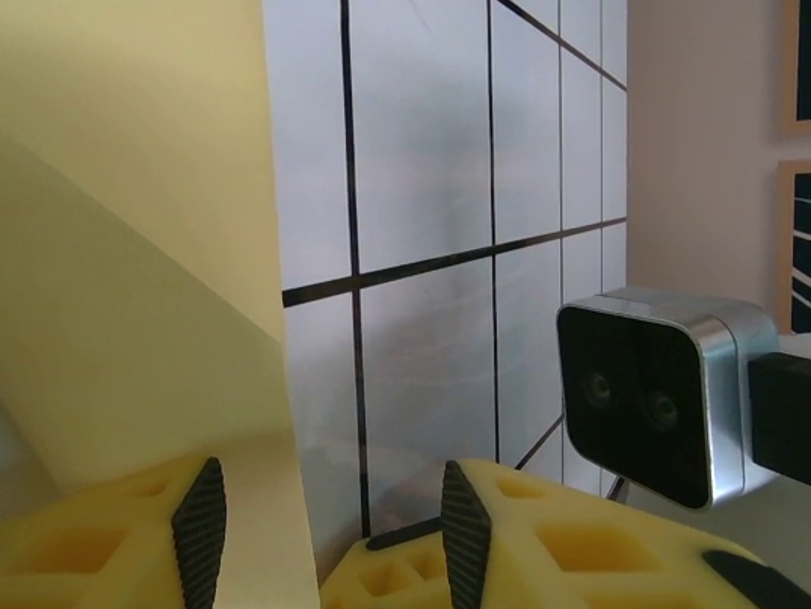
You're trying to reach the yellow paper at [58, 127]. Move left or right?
left
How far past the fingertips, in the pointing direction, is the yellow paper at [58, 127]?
0.017 metres
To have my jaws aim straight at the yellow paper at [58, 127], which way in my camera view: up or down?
up
